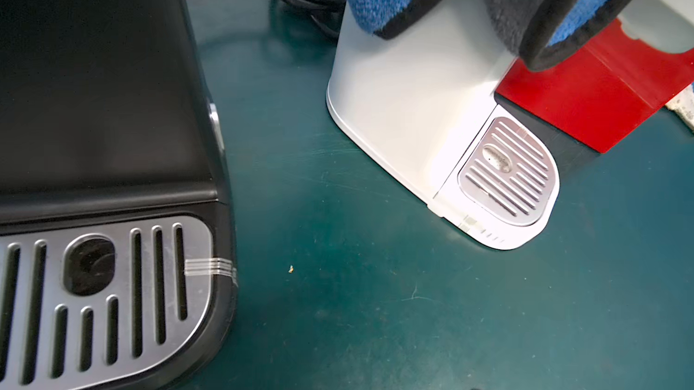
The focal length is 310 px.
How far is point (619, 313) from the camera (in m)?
0.241
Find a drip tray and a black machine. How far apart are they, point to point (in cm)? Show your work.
Drip tray: at (68, 308), depth ≈ 13.5 cm
Black machine: at (90, 277), depth ≈ 14.8 cm
Difference across the image ≈ 1.0 cm
Depth difference = 14.8 - 13.5 = 1.3 cm
Total distance = sqrt(difference across the image^2 + depth difference^2) = sqrt(1.0^2 + 1.3^2) = 1.6 cm
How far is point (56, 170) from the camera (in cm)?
13.6
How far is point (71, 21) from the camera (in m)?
0.095
